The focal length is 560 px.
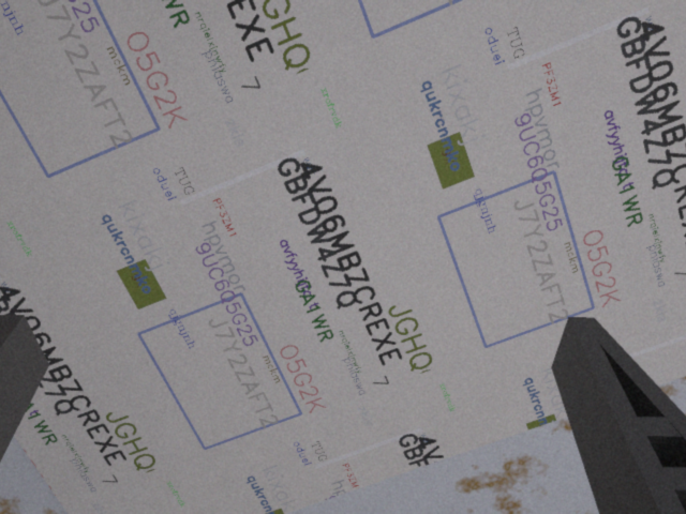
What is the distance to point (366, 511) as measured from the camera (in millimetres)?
212

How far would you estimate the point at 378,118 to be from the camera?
167mm

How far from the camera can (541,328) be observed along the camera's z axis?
18.9cm

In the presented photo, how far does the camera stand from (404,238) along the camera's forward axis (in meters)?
0.179

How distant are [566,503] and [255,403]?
124 mm

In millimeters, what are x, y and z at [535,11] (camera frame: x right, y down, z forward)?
(55, -70, 158)

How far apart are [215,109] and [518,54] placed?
0.090 m

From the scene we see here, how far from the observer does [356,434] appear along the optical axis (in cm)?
20.1

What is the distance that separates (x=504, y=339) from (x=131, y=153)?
135 mm

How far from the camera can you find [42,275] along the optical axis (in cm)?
18.2

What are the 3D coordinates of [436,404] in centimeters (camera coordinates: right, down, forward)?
(3.3, 5.2, 19.7)

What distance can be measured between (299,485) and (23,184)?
0.140m

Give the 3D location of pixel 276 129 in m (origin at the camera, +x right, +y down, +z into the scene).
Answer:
(-0.020, -0.038, 0.168)

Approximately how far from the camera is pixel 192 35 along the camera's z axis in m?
0.160

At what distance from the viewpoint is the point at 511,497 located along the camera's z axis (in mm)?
210

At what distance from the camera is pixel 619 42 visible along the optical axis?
0.528 ft

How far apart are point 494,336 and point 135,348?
4.80 inches
